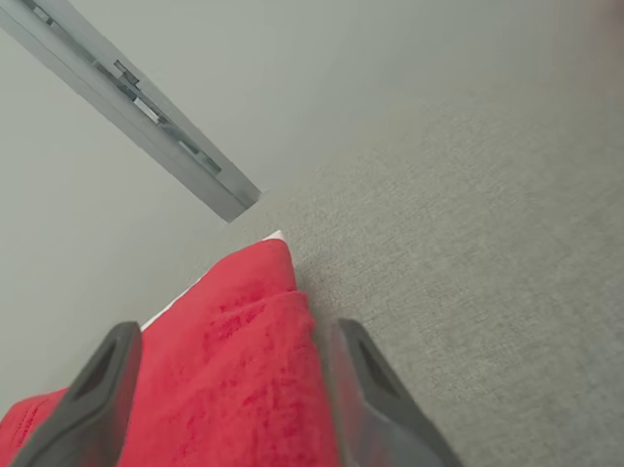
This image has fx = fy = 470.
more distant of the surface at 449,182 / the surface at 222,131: The surface at 222,131.
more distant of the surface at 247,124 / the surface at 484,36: The surface at 247,124.
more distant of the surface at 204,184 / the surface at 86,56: The surface at 204,184.
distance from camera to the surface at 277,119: 653 millimetres.
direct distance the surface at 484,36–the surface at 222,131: 392 millimetres.
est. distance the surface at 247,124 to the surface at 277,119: 41 millimetres.
